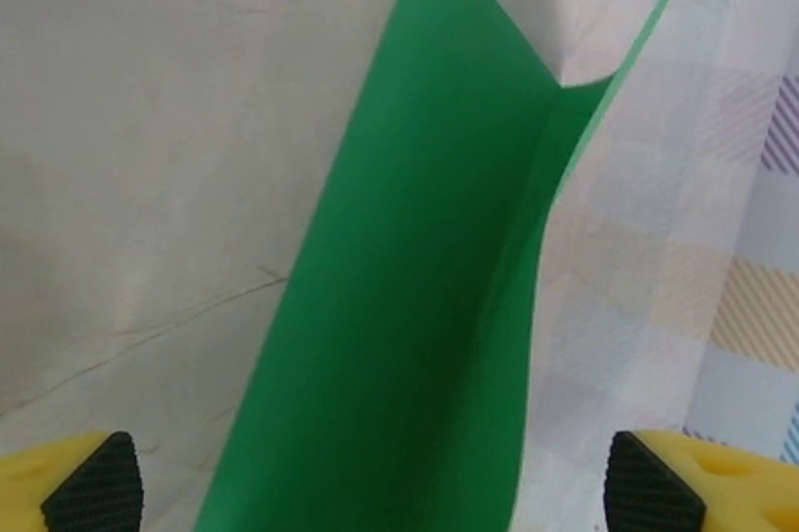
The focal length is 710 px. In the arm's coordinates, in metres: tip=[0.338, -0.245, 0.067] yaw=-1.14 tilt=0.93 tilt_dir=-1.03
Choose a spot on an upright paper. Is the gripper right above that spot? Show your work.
Upright paper: at (410, 340)
Spot straight below the gripper: (141, 347)
Offset right in the picture ≈ 0.080 m
Offset up in the picture ≈ -0.038 m
Picture right, in the arm's axes = (cos(yaw), sin(yaw)) = (cos(-1.14), sin(-1.14)) = (0.418, -0.909)
Picture up, in the arm's axes = (-sin(yaw), cos(yaw)) = (0.909, 0.418)
Move = offset right * picture right + offset up * picture up = 0.080 * (0.418, -0.909) + (-0.038) * (0.909, 0.418) = (-0.001, -0.089) m
Goal = tip + move = (0.338, -0.245) + (-0.001, -0.089) = (0.337, -0.334) m
Distance to move = sqrt((-0.001)^2 + (-0.089)^2) = 0.089 m
Lined up (within 0.02 m)? 0.089 >= 0.02, so no
